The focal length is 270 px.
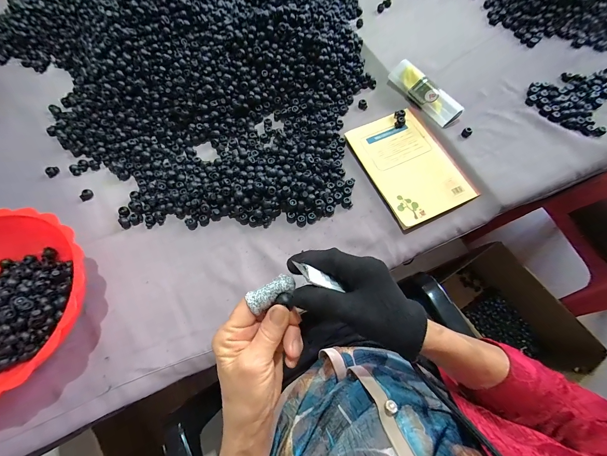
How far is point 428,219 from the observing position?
43.0cm

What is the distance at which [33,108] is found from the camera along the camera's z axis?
549mm

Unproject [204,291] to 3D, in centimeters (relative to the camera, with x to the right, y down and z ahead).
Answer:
(-14.7, 9.4, 39.9)

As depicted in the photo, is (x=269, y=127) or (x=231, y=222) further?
(x=269, y=127)

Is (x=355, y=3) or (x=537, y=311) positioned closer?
(x=355, y=3)

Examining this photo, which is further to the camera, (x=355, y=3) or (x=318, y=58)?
(x=355, y=3)

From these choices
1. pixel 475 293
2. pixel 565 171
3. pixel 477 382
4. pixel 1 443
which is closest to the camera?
pixel 477 382

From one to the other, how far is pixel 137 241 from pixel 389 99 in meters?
0.526

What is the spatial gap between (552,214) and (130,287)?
92.5cm

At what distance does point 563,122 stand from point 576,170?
10.2 centimetres

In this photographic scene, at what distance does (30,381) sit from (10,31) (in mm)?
757

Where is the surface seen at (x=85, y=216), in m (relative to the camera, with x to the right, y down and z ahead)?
(-0.364, -0.019, 0.449)

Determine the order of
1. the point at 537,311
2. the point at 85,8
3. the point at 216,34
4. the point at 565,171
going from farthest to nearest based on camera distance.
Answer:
the point at 537,311 > the point at 85,8 > the point at 216,34 > the point at 565,171

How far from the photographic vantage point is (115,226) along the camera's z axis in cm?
44.4

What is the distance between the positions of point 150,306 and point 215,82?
397 millimetres

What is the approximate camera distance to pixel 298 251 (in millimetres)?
424

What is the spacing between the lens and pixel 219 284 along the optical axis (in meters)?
0.399

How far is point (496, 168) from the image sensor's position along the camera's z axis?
455mm

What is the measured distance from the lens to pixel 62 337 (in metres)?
0.318

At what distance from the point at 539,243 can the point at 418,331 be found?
38.52 inches

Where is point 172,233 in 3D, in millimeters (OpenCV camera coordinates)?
(-214, 9, 441)

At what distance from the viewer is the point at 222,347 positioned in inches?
8.90

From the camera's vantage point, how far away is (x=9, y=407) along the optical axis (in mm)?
346
